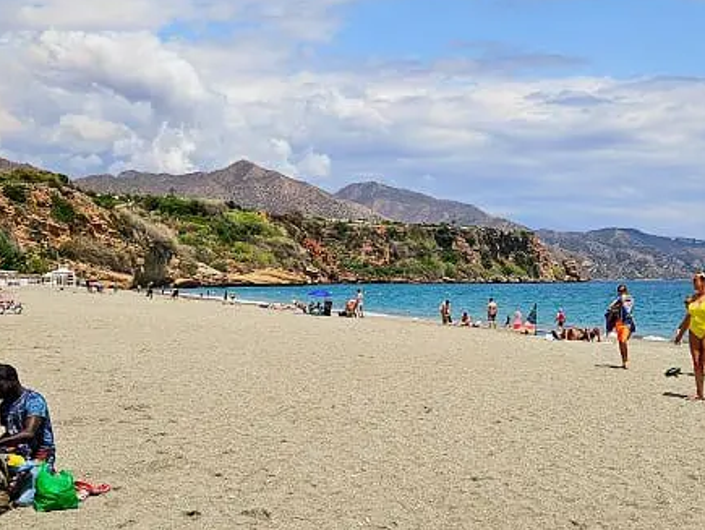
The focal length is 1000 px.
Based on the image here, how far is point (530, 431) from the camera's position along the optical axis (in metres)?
11.0

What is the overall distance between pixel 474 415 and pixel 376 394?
2325 millimetres

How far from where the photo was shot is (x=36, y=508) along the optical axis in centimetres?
744

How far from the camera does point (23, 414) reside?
8031mm

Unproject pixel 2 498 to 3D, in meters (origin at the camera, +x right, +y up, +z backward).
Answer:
(-2.51, -1.69, -7.39)

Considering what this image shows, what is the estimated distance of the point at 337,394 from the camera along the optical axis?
1411 centimetres

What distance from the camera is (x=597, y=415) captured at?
40.1ft

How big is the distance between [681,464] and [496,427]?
8.43ft

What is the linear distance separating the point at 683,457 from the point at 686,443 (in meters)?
0.86

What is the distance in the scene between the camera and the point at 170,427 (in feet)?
35.7

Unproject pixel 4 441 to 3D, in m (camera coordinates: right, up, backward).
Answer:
(-2.67, -1.37, -7.92)

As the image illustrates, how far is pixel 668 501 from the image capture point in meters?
7.74

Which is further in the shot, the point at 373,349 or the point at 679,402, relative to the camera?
the point at 373,349

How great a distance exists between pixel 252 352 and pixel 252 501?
13.2 metres

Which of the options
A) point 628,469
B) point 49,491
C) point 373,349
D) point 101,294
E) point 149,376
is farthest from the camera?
point 101,294

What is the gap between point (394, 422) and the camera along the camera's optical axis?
1155 centimetres

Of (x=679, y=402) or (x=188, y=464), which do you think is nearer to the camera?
(x=188, y=464)

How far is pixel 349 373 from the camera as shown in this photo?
669 inches

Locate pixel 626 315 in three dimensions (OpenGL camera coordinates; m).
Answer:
(5.47, -1.01, -19.55)

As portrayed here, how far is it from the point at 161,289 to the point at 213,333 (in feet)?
178

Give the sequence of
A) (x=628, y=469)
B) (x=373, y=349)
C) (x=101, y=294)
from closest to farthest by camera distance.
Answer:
1. (x=628, y=469)
2. (x=373, y=349)
3. (x=101, y=294)

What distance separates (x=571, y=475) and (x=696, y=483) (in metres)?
1.07

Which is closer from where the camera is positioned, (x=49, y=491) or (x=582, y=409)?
(x=49, y=491)
